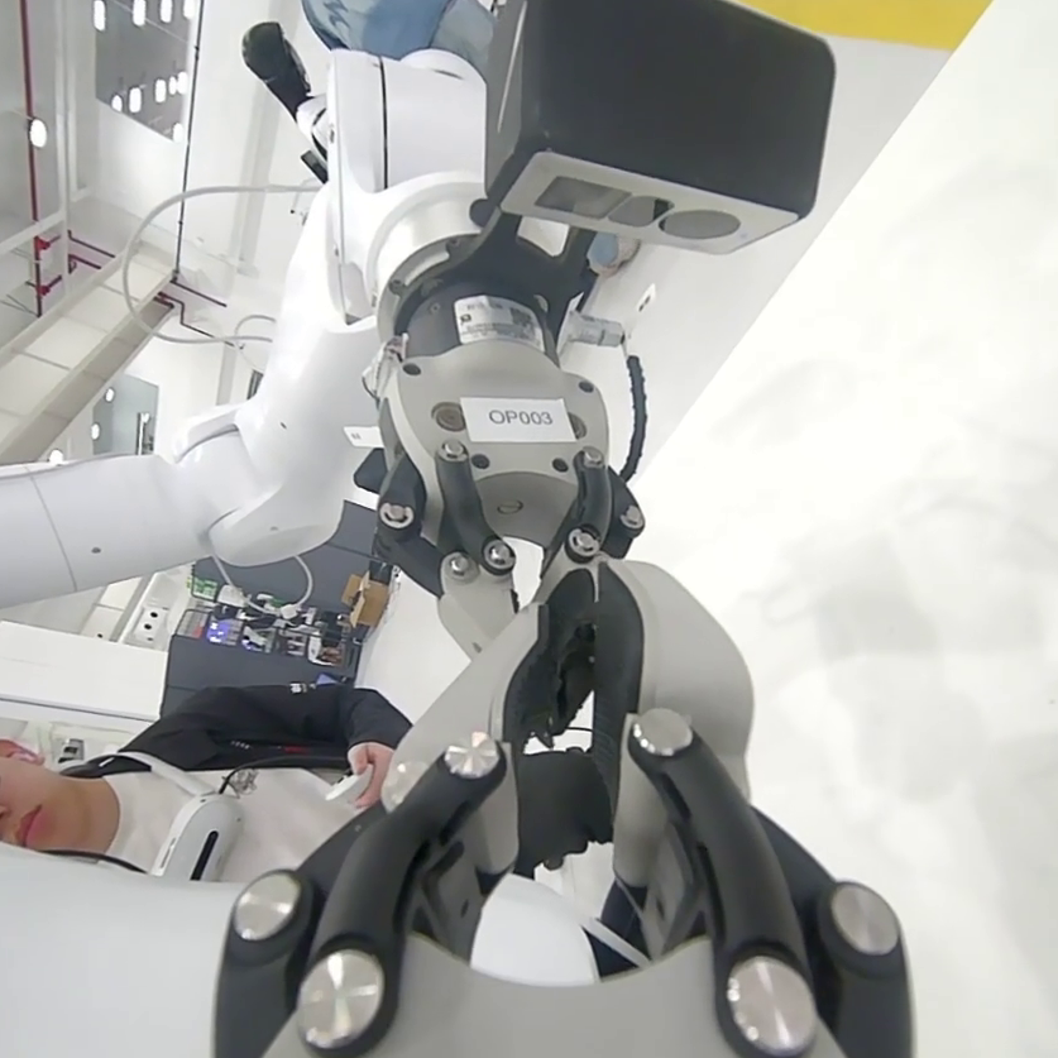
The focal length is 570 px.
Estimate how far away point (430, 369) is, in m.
0.178
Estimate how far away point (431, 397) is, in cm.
17.3
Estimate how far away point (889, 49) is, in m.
1.395
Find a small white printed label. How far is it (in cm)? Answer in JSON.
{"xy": [493, 420], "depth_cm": 17.5}
